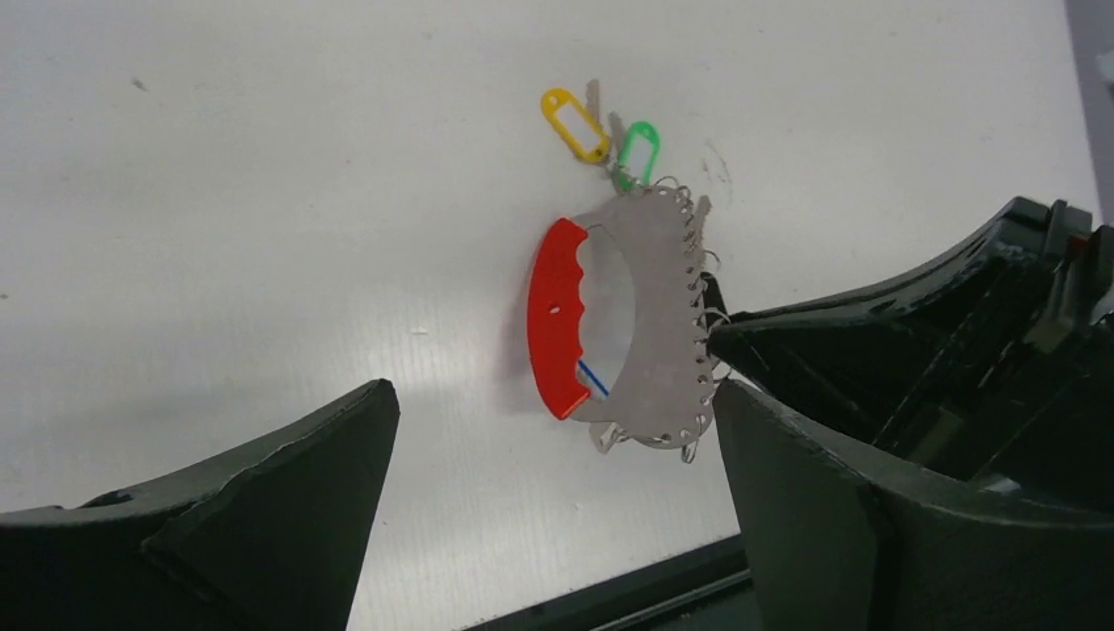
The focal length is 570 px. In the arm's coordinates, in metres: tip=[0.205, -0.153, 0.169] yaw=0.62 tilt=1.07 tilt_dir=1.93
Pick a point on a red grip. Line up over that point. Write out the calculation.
Red grip: at (555, 308)
Spot straight below the gripper: (435, 393)
Offset right in the image ~ 0.054 m
Offset up in the image ~ 0.044 m
Image right, in the arm's axes = (cos(yaw), sin(yaw)) = (cos(0.62), sin(0.62)) = (0.814, 0.581)
Image up, in the arm's axes = (-sin(yaw), cos(yaw)) = (-0.581, 0.814)
Move = offset right * image right + offset up * image up = 0.054 * (0.814, 0.581) + 0.044 * (-0.581, 0.814) = (0.018, 0.067) m
Target = tip + move = (0.205, -0.153) + (0.018, 0.067) = (0.223, -0.086) m
Length of the move = sqrt(0.018**2 + 0.067**2) = 0.069 m
Already lined up (within 0.02 m)? 0.069 >= 0.02, so no
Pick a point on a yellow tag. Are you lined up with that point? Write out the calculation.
Yellow tag: at (570, 118)
Spot straight below the gripper: (435, 393)
Offset right in the image ~ 0.072 m
Offset up in the image ~ 0.159 m
Image right, in the arm's axes = (cos(yaw), sin(yaw)) = (cos(0.62), sin(0.62)) = (0.814, 0.581)
Image up, in the arm's axes = (-sin(yaw), cos(yaw)) = (-0.581, 0.814)
Move = offset right * image right + offset up * image up = 0.072 * (0.814, 0.581) + 0.159 * (-0.581, 0.814) = (-0.034, 0.171) m
Target = tip + move = (0.205, -0.153) + (-0.034, 0.171) = (0.171, 0.018) m
Length of the move = sqrt((-0.034)**2 + 0.171**2) = 0.174 m
Lined up (within 0.02 m)? 0.174 >= 0.02, so no
